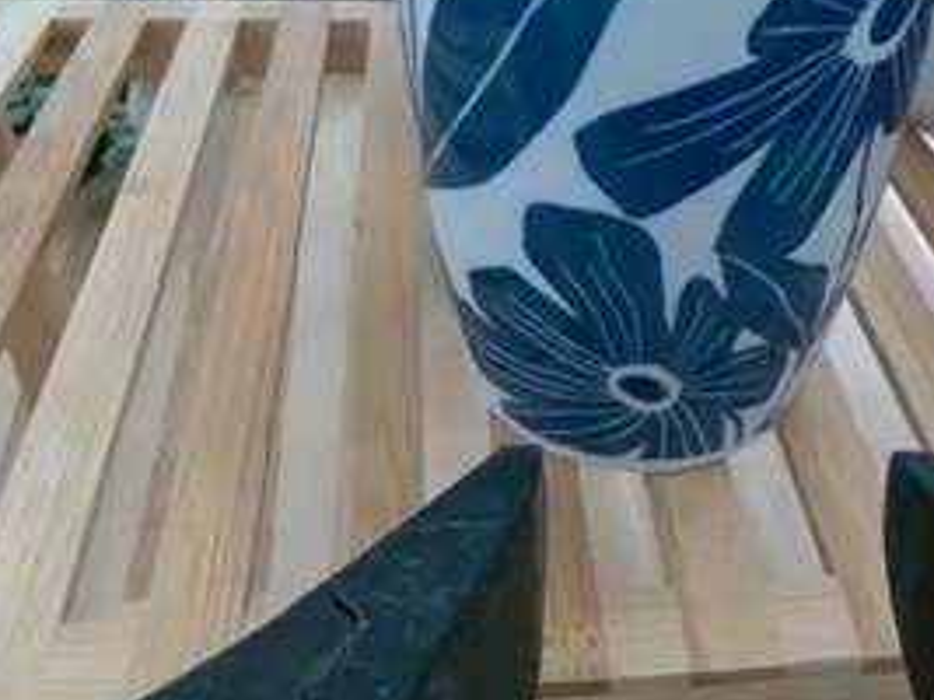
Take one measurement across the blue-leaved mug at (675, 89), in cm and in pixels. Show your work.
Physical size: about 7.3 cm
Opposite edges: (415, 108), (921, 72)
Size in the image = sqrt((921 - 415)^2 + (108 - 72)^2) = 507 px
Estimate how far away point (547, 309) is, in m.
0.17
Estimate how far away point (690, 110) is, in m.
0.14
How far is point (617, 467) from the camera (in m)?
0.20
